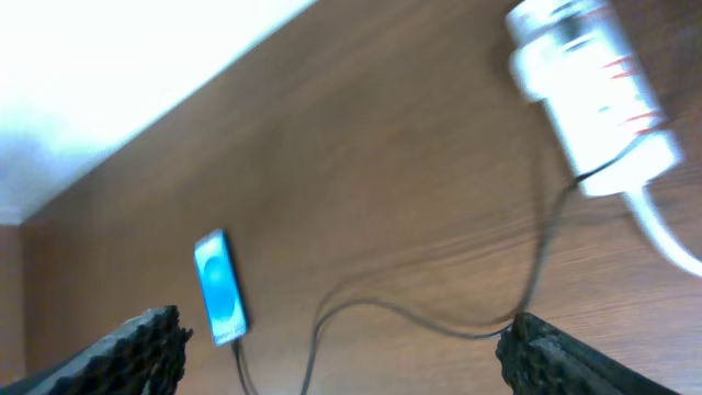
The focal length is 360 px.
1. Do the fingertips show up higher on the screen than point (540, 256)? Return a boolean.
false
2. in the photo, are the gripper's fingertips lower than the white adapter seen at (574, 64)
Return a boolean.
true
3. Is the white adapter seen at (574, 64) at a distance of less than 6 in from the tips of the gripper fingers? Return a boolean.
false
